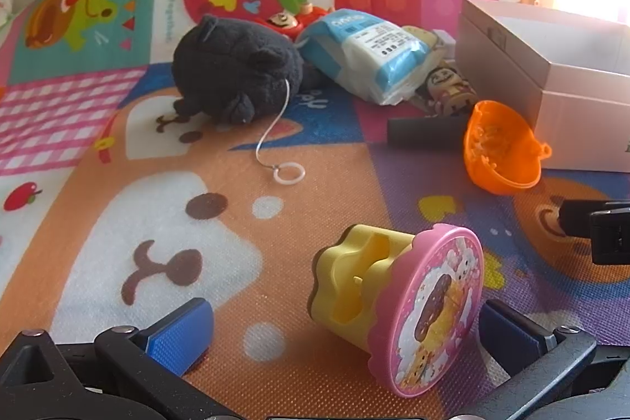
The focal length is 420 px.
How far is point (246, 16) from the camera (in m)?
0.404
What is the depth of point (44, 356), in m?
0.071
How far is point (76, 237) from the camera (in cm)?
18.8
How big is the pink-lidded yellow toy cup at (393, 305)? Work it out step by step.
Physical span ≈ 4.6 cm
Edges: (387, 388), (400, 232)
Apparent span = √((400 − 387)² + (388 − 232)²) = 157 px
